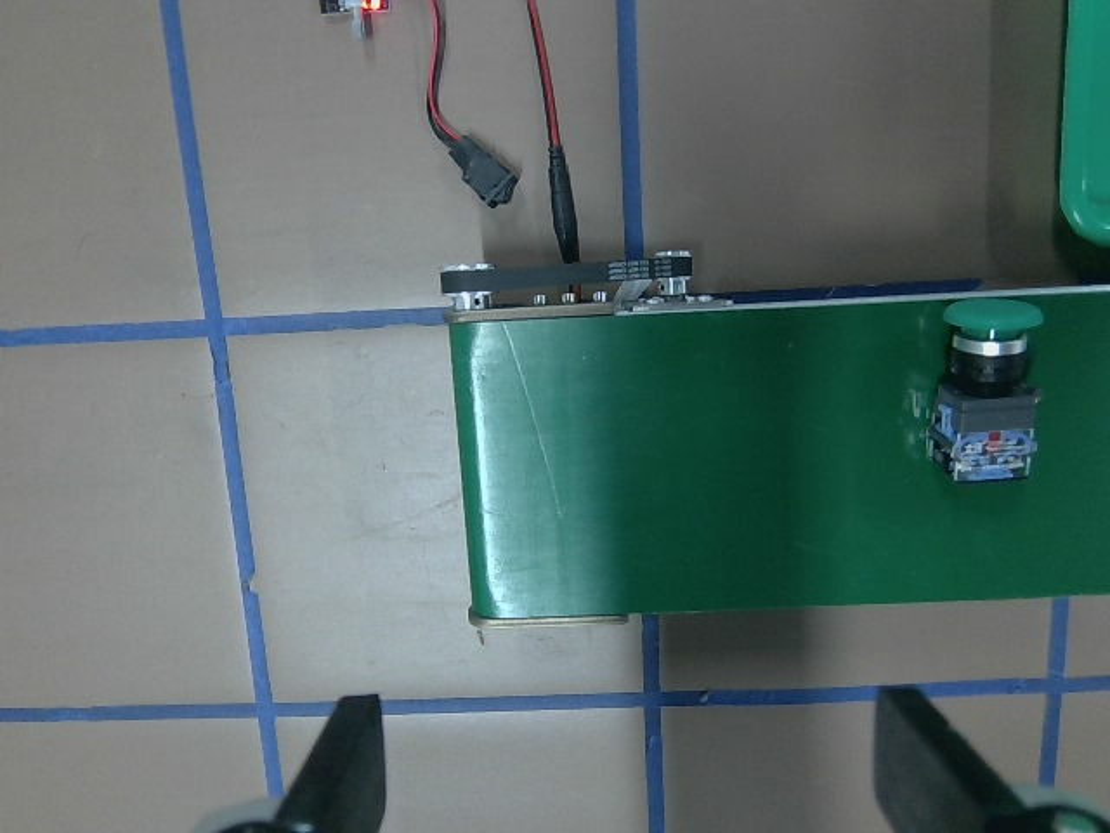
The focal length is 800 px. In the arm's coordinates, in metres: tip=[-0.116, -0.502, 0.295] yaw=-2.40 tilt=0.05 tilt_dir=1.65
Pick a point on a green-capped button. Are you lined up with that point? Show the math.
Green-capped button: pixel (989, 320)
Going straight down, the gripper lands at: (603, 464)
Gap right in the picture: about 0.171 m
Gap up in the picture: about 0.067 m
Picture right, in the arm's axes = (cos(yaw), sin(yaw)) = (cos(-2.40), sin(-2.40)) = (-0.737, -0.675)
Picture up, in the arm's axes = (-sin(yaw), cos(yaw)) = (0.675, -0.737)
Move = gap right * picture right + gap up * picture up = 0.171 * (-0.737, -0.675) + 0.067 * (0.675, -0.737) = (-0.081, -0.165) m
Goal = tip + move = (-0.116, -0.502) + (-0.081, -0.165) = (-0.197, -0.667) m
Distance to move = sqrt((-0.081)^2 + (-0.165)^2) = 0.184 m
Lined up (within 0.02 m)? 0.184 >= 0.02, so no
